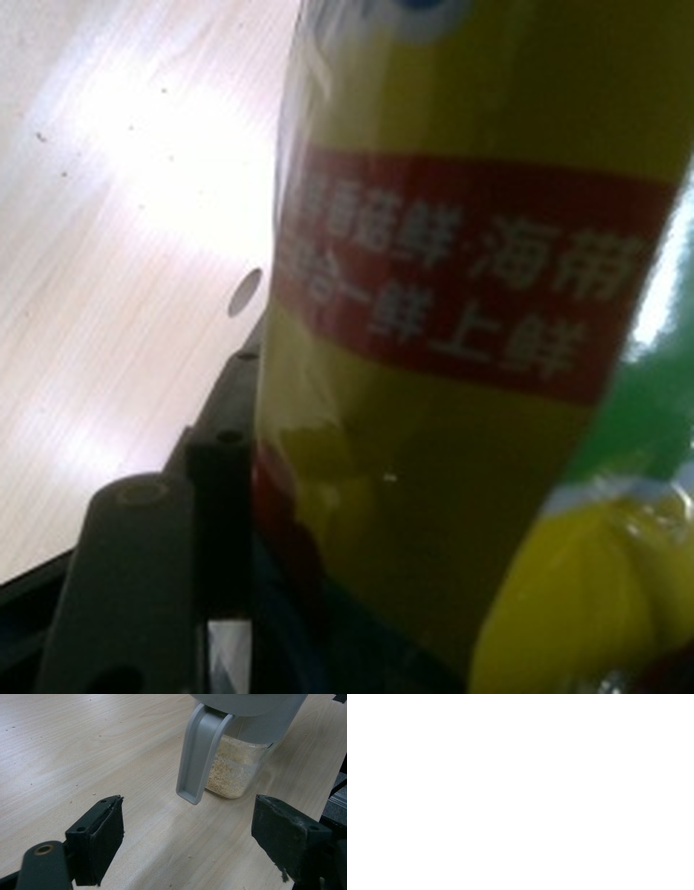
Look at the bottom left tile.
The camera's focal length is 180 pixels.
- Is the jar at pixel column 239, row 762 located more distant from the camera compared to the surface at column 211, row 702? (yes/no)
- yes
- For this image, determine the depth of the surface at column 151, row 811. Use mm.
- 170 mm
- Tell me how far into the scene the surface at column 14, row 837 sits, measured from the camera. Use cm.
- 14.8 cm
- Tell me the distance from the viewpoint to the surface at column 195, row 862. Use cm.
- 14.2 cm
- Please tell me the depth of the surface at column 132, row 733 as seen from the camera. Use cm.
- 25.1 cm
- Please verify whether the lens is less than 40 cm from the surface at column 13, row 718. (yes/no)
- yes
